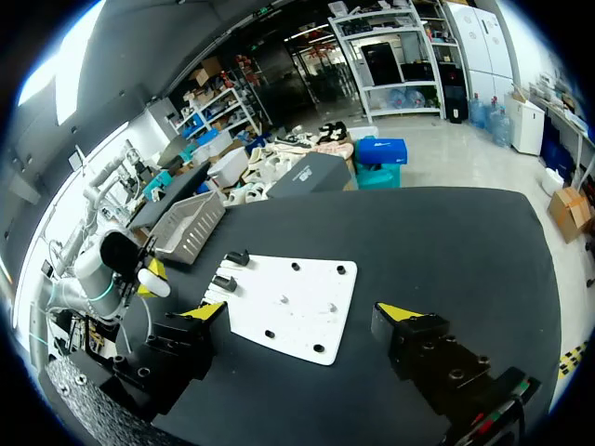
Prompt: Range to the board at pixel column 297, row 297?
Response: 291 millimetres

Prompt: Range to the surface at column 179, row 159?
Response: 3092 millimetres

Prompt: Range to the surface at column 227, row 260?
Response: 423 millimetres

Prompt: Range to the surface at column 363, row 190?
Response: 395 millimetres

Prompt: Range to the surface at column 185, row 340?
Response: 61 millimetres

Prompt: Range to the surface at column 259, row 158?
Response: 1134 millimetres

